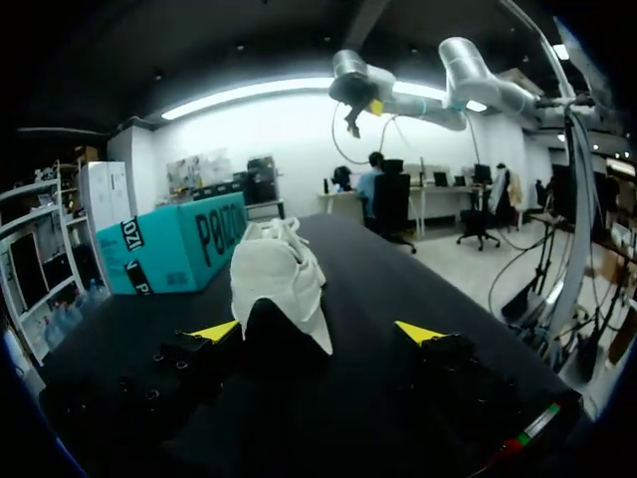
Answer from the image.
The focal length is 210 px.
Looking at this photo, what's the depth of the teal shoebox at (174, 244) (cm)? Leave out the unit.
29.6

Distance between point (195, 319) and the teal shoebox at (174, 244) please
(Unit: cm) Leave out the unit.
13.6

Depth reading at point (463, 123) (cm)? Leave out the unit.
63.5

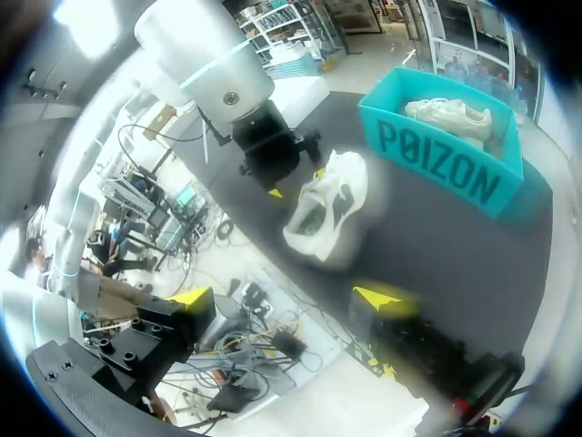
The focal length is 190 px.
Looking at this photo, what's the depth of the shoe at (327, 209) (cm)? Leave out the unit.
36.8

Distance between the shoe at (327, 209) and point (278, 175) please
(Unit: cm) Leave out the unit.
15.6

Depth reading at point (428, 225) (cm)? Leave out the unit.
33.2

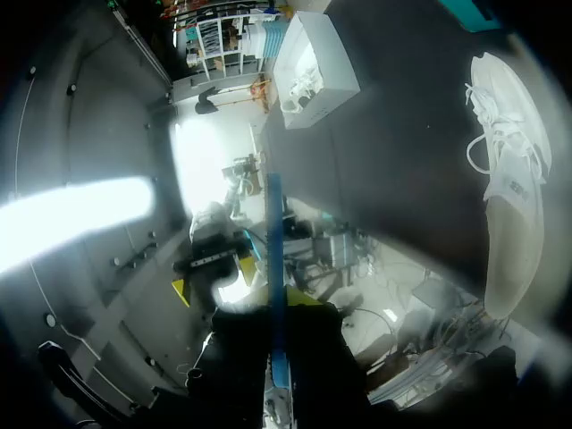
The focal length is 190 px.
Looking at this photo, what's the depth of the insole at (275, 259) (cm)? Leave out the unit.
8.9

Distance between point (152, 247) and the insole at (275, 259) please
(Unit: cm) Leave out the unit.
416.9

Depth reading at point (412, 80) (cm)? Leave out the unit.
20.0

